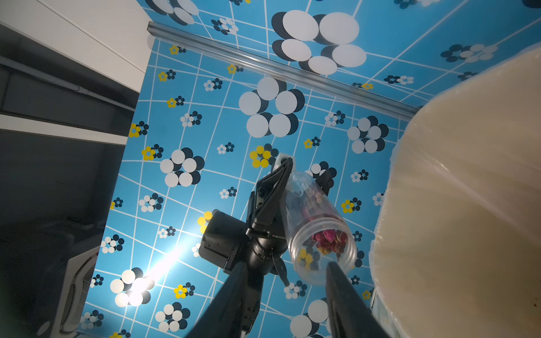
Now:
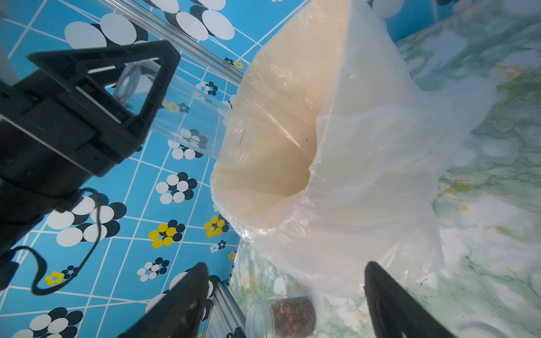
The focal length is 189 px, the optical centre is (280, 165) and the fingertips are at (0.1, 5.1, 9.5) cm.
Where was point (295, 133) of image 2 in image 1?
[508, 203]
